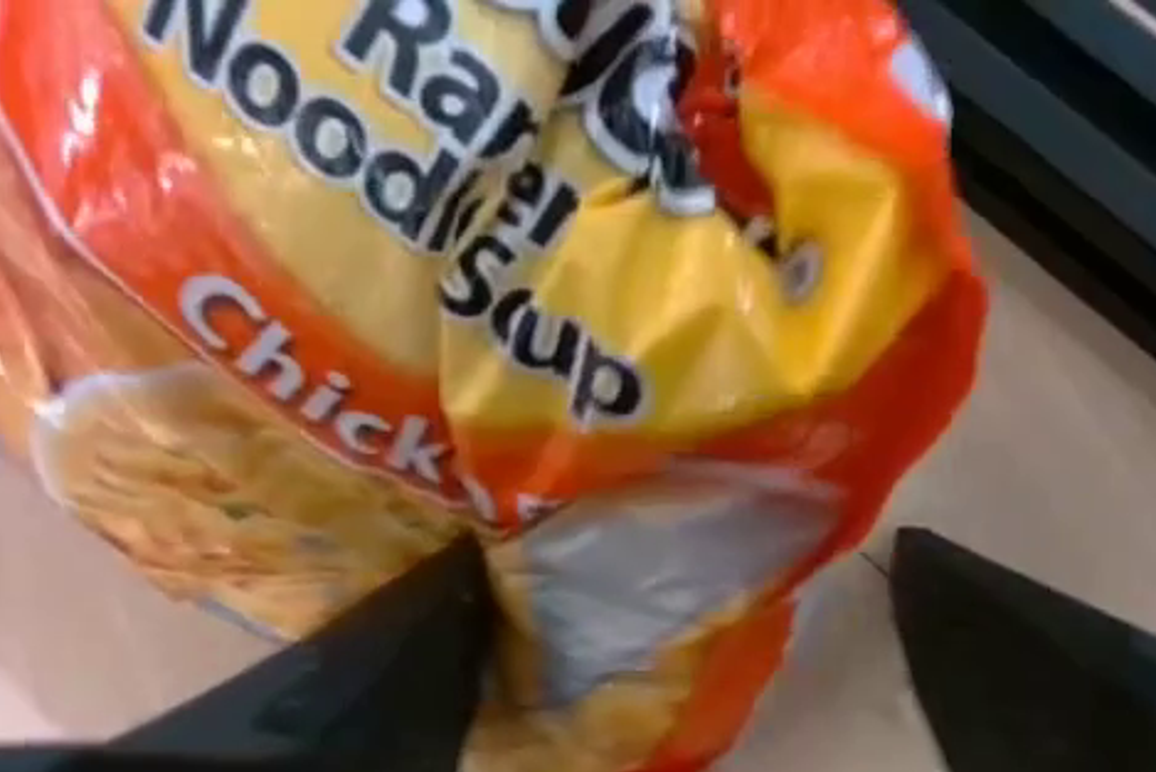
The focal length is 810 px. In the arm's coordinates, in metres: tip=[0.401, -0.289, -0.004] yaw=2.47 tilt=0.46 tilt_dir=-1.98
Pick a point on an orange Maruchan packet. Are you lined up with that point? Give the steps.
Orange Maruchan packet: pixel (432, 270)
Going straight down, the gripper lands at: (687, 582)
Offset right in the picture ≈ -0.021 m
Offset up in the picture ≈ 0.032 m
Picture right, in the arm's axes = (cos(yaw), sin(yaw)) = (cos(2.47), sin(2.47)) = (-0.783, 0.622)
Picture up, in the arm's axes = (-sin(yaw), cos(yaw)) = (-0.622, -0.783)
Move = offset right · picture right + offset up · picture up = -0.021 · (-0.783, 0.622) + 0.032 · (-0.622, -0.783) = (-0.003, -0.038) m
Target = tip + move = (0.401, -0.289) + (-0.003, -0.038) = (0.398, -0.327) m
Distance to move = √((-0.003)² + (-0.038)²) = 0.038 m
Lined up (within 0.02 m)? 0.038 ≥ 0.02, so no
